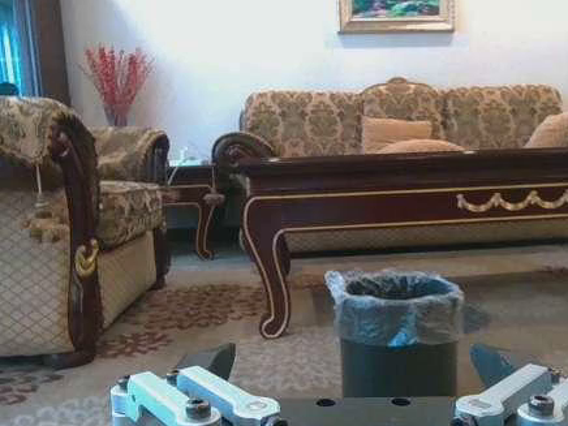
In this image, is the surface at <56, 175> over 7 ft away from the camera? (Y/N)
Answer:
N.
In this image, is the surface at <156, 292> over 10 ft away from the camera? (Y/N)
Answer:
N.
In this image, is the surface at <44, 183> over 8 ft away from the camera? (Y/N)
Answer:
N.
